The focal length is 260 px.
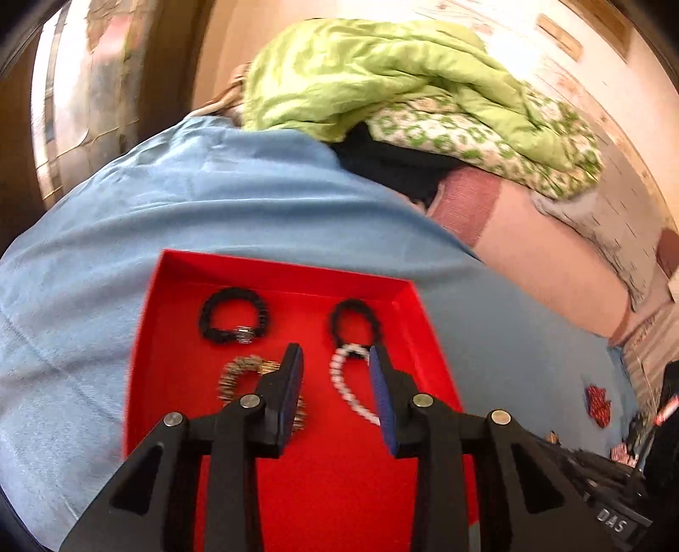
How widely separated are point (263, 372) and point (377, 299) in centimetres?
14.3

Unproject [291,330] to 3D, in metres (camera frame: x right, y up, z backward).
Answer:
(-0.037, -0.038, -0.208)

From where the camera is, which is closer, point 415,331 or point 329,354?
point 329,354

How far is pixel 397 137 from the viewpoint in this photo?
435 mm

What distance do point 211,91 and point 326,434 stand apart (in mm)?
1067

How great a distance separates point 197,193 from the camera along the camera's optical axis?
27.9 centimetres

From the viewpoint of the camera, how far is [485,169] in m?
0.426

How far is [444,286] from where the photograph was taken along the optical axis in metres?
0.349

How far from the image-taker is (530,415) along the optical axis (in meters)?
0.232

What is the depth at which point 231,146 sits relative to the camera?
380 millimetres

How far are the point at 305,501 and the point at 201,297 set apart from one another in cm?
17.1

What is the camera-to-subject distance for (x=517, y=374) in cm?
27.4

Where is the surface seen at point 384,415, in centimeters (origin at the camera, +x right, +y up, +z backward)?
(1.6, -4.5, -8.0)

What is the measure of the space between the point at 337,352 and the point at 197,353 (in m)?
0.108

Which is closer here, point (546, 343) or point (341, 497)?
point (341, 497)

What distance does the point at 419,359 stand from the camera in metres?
0.232

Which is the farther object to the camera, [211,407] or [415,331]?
[415,331]

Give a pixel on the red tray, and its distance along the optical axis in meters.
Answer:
(170,340), 0.159 meters

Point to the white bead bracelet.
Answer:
[340, 383]
